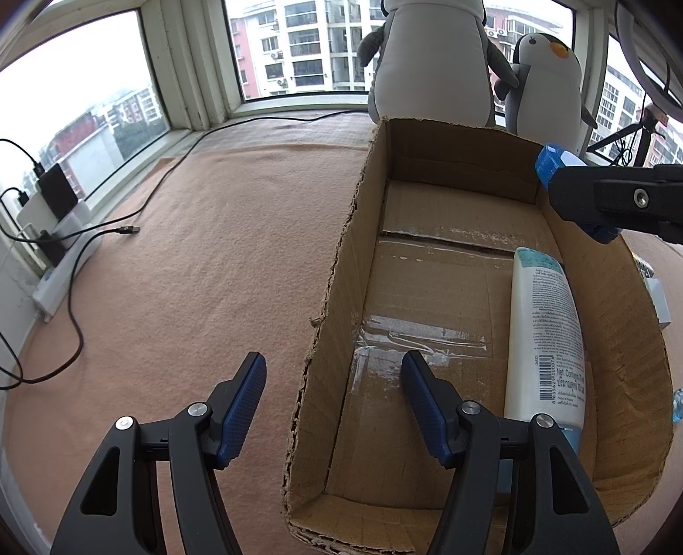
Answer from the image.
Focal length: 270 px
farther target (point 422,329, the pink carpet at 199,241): pink carpet at 199,241
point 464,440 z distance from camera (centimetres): 6.2
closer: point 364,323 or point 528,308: point 528,308
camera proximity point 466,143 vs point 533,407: point 533,407
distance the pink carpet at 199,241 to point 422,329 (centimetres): 18.6
